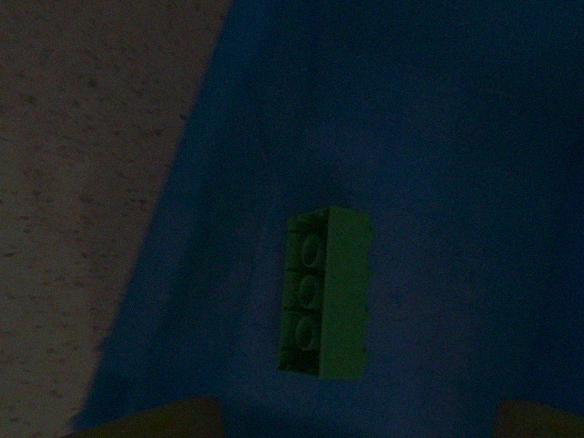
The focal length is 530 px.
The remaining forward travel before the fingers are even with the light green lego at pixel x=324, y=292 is 10 cm.
